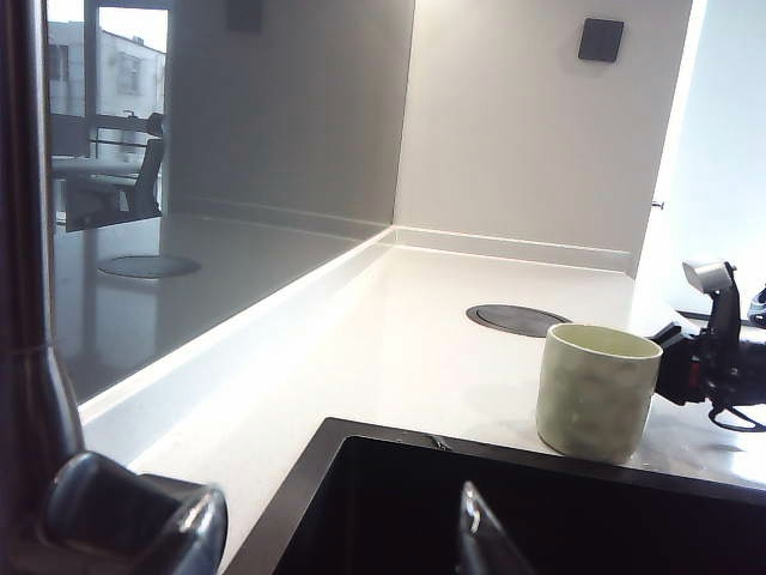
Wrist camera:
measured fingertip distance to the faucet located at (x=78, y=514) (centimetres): 8.2
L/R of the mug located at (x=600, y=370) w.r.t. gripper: right
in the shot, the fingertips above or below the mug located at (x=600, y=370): below
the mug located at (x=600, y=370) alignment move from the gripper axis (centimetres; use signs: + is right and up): [16.6, -17.9]
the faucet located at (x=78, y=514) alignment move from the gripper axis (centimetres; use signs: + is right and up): [-6.9, -3.6]
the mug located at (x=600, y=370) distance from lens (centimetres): 41.9
